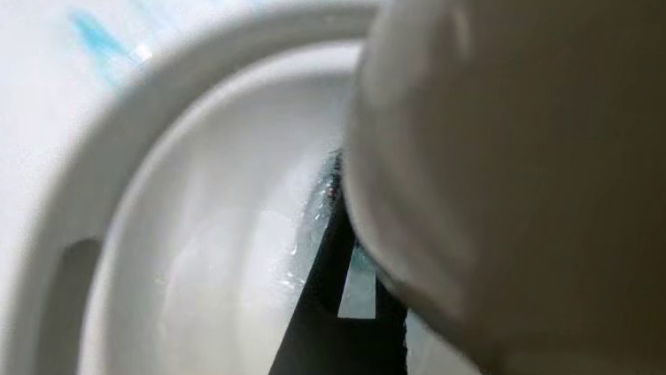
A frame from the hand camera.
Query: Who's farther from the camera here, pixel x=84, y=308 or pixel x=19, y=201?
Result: pixel x=84, y=308
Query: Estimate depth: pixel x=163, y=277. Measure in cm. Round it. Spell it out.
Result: thirty-four centimetres
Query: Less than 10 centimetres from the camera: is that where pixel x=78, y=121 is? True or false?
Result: false
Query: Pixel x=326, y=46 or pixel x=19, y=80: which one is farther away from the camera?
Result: pixel x=326, y=46
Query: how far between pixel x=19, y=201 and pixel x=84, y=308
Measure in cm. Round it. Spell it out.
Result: seven centimetres
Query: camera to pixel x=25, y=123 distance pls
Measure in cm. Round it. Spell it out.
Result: twenty-four centimetres
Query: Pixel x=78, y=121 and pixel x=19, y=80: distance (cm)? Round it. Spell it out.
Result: three centimetres
